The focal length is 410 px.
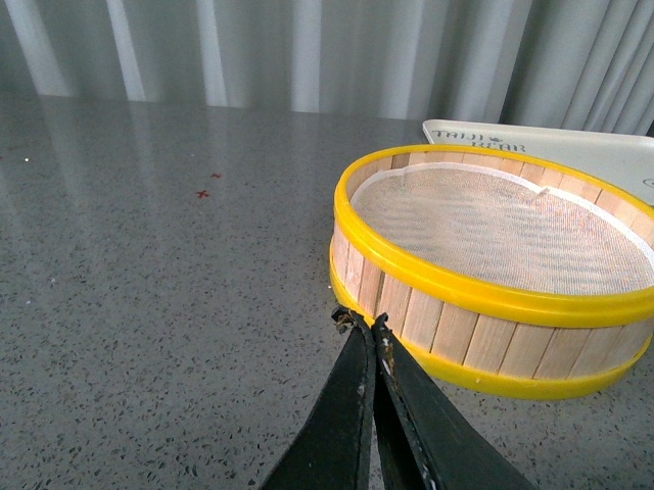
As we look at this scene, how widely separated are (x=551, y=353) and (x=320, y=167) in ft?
1.127

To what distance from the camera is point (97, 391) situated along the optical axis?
20.7cm

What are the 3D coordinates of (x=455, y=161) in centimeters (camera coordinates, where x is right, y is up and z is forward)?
(11.8, 8.2, 37.3)

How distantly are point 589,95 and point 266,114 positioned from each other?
532mm

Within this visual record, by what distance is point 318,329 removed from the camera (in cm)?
25.5

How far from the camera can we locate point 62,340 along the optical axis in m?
0.236

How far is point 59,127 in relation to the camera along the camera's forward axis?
57.3cm

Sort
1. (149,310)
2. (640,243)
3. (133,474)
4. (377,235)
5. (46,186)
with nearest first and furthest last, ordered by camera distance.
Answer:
(133,474), (377,235), (149,310), (640,243), (46,186)

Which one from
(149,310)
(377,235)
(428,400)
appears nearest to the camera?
(428,400)

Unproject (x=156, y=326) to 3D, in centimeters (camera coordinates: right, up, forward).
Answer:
(-10.4, -4.6, 24.9)

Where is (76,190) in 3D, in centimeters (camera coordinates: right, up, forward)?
(-24.9, 6.0, 40.2)

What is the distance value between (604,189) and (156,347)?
340mm

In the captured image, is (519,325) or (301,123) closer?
(519,325)

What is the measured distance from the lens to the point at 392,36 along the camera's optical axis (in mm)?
642

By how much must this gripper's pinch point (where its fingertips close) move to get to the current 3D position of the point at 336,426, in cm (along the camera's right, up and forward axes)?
(-0.7, -0.7, -3.6)

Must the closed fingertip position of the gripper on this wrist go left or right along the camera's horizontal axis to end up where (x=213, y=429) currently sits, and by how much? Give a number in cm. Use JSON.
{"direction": "left", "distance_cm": 6.3}

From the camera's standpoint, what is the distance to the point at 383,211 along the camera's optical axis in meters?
0.330

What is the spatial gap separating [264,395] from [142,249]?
0.573ft

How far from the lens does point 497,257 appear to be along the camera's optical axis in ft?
0.933

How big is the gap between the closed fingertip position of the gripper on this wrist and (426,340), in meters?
0.131

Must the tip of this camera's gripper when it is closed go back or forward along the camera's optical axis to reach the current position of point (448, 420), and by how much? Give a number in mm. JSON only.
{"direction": "back", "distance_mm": 34}

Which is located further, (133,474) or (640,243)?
(640,243)

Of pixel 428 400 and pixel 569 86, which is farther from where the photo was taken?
pixel 569 86

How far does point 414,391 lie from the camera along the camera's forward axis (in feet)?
0.243

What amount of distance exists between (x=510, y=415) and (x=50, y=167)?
49.9 centimetres

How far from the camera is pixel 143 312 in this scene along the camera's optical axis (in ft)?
0.850

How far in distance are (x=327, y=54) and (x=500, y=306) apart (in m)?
0.575
